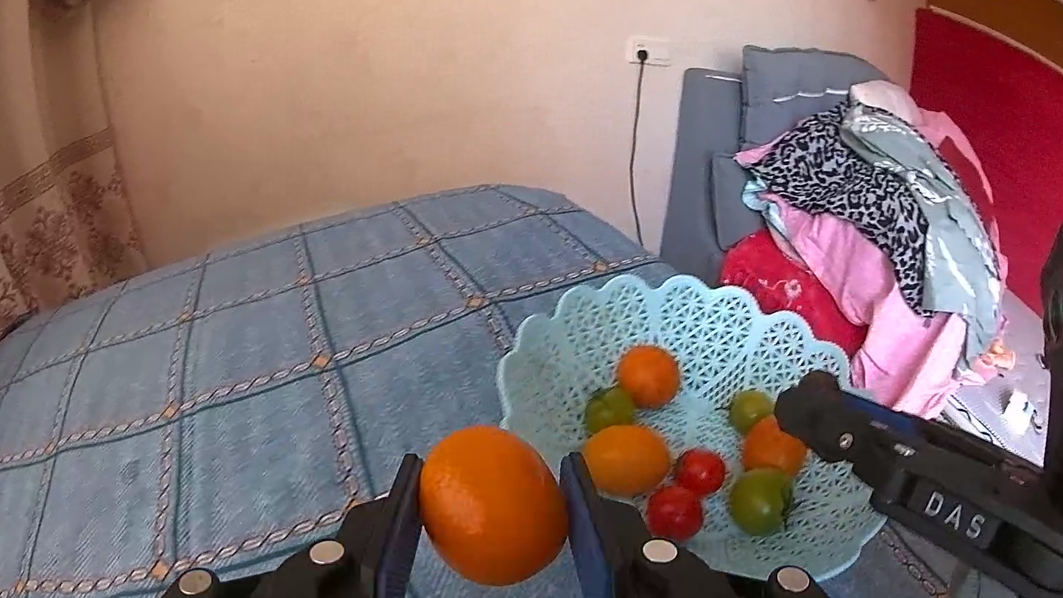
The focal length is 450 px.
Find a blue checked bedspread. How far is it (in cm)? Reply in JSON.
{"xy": [209, 410], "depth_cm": 27.3}
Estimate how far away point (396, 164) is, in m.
1.110
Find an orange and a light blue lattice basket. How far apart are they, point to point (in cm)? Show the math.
Orange: at (491, 500), depth ≈ 9.6 cm
Light blue lattice basket: at (728, 347), depth ≈ 27.5 cm
Gap across the image ≈ 16.2 cm
Depth gap = 27.5 − 9.6 = 17.9 cm
Distance = √(gap across the image² + depth gap²) = √(16.2² + 17.9²) = 24.1 cm
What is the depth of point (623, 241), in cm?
44.6
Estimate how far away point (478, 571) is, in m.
0.096
